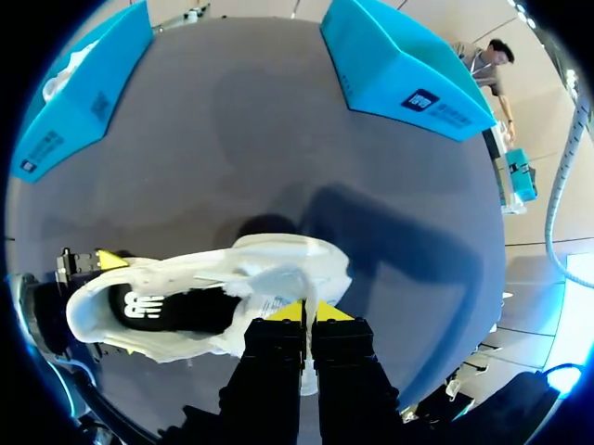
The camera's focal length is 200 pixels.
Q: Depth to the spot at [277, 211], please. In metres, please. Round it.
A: approximately 0.22 metres
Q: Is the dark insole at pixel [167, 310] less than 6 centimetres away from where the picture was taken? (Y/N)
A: N
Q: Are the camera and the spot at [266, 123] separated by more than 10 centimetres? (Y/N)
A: Y
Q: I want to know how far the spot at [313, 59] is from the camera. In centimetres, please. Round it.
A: approximately 26 centimetres
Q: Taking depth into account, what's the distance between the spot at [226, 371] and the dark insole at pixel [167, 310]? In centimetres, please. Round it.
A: approximately 12 centimetres
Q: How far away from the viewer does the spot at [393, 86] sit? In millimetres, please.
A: approximately 206 millimetres
